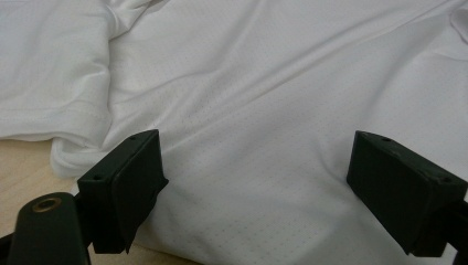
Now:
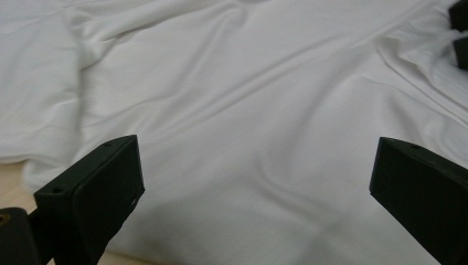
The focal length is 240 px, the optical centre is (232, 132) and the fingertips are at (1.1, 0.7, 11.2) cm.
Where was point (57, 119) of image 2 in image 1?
[86, 94]
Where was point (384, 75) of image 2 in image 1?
[464, 53]
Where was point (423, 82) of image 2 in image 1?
out of view
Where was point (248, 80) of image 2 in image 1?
[300, 55]
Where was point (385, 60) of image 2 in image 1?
[461, 35]
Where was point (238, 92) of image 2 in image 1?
[290, 69]
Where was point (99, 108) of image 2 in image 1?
[131, 84]
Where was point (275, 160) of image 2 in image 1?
[338, 149]
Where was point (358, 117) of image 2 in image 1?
[435, 101]
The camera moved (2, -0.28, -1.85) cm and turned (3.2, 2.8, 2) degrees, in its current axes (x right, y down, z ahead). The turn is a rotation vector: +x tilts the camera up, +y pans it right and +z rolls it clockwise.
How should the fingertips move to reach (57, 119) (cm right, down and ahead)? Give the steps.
Match in image 1: (86, 94)
Lens distortion: small
Without the rotation = (86, 94) rotated by (-3.2, -2.8, -2) degrees = (69, 112)
Parallax in x = 69 − 57 = 12 px
Pixels from centre = 69 − 232 = -163 px
Depth = (focal length × move right − pixels from centre × move ahead) / parallax = (240 × 2 − (-163) × (-1.85)) / 12 = (480 − 301.55) / 12 = 178.45 / 12 = 14.9 cm
Right of the camera = (x − centre x) × depth / focal length = (57 − 232) × 14.9 / 240 = -10.9 cm
Down from the camera = (y − centre y) × depth / focal length = (119 − 132) × 14.9 / 240 = -0.8 cm
From the fingertips = (right, down, depth) − fingertips = (-10.9, -0.8, 14.9) − (1.1, 0.7, 11.2) = (-12.0, -1.5, 3.7) cm
Between the fingers? no
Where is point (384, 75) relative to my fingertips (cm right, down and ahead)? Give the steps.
Match in image 1: (464, 53)
Lens distortion: small
Without the rotation = (464, 53) rotated by (-3.2, -2.8, -2) degrees = (436, 63)
Parallax in x = 436 − 384 = 52 px
Pixels from centre = 436 − 232 = 204 px
Depth = (focal length × move right − pixels from centre × move ahead) / parallax = (240 × 2 − 204 × (-1.85)) / 52 = (480 − (-377.4)) / 52 = 857.4 / 52 = 16.5 cm
Right of the camera ≈ 10.6 cm
Down from the camera ≈ -3.9 cm
From the fingertips = (right, down, depth) − fingertips = (10.6, -3.9, 16.5) − (1.1, 0.7, 11.2) = (9.5, -4.6, 5.3) cm
Between the fingers? no
